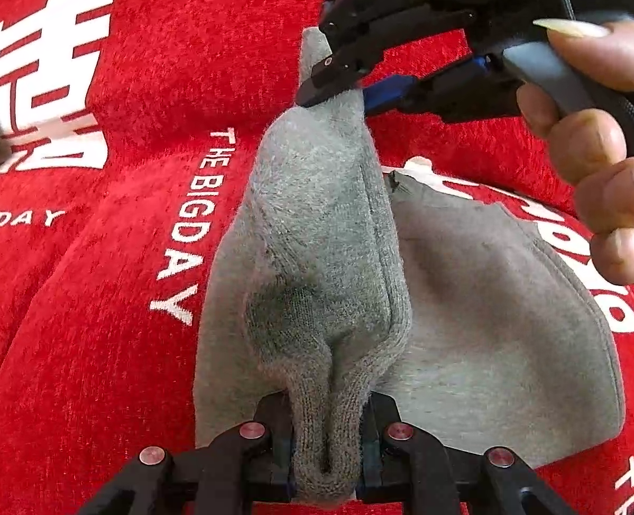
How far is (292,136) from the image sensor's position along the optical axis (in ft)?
0.468

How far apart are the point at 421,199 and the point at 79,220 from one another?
0.383m

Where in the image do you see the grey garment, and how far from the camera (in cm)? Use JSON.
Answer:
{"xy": [484, 303], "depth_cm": 22.6}

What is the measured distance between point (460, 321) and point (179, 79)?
14.55 inches

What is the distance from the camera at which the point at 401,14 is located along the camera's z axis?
0.322 feet

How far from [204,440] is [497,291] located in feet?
0.766

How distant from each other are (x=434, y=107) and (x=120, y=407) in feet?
0.827

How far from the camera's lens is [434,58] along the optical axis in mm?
300

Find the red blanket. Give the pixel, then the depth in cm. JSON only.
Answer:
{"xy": [113, 293], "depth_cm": 21.2}

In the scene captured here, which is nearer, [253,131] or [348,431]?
[348,431]

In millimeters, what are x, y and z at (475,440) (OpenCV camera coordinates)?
(95, 109, 158)

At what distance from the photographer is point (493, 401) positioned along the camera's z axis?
175 mm

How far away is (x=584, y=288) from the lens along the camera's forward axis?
22.8cm

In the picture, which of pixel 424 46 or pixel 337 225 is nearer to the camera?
pixel 337 225

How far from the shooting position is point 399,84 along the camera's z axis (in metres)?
0.160

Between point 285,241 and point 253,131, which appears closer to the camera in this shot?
point 285,241

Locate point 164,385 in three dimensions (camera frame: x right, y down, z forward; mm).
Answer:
(-91, 74, 167)

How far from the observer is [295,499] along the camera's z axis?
2.58 inches

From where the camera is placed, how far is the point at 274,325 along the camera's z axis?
10.4 cm
